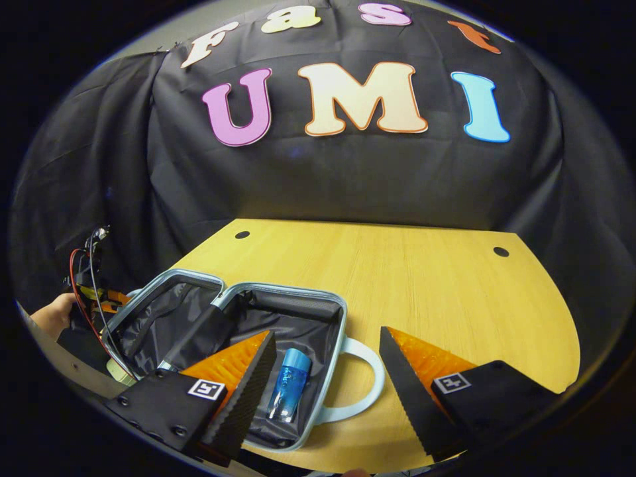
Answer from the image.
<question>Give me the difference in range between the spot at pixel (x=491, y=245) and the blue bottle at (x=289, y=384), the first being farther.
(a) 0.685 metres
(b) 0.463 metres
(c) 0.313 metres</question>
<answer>c</answer>
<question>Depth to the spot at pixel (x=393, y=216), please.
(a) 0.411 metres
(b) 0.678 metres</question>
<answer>b</answer>
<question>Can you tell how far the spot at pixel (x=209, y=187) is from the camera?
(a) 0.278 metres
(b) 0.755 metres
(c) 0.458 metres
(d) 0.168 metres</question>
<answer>b</answer>
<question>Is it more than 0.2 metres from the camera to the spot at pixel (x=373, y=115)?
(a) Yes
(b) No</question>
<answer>a</answer>
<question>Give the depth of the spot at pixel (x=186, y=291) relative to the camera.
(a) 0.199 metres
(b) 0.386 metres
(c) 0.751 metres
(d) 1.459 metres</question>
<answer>b</answer>
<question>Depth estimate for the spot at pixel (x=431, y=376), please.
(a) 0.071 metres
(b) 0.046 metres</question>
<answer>a</answer>
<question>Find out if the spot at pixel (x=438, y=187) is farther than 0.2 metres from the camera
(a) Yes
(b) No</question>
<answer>a</answer>
